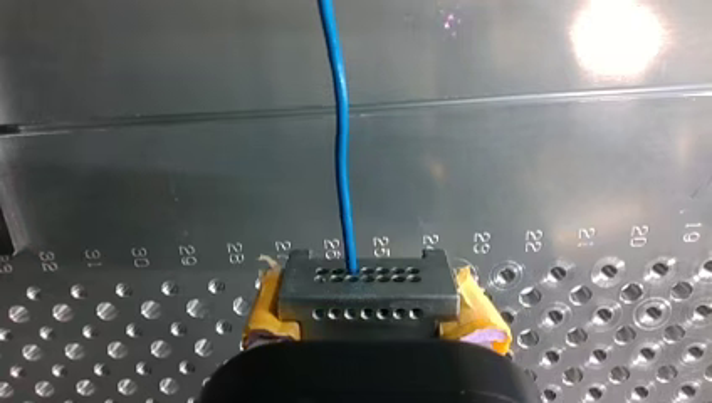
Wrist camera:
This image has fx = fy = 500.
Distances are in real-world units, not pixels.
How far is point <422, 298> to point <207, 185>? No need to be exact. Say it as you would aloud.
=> Twelve centimetres.
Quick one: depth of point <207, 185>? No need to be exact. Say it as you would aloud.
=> Twenty centimetres.
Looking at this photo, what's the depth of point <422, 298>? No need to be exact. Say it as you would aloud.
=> Eleven centimetres.
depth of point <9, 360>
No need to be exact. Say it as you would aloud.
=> Twenty-three centimetres.
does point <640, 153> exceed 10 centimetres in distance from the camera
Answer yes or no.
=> Yes.
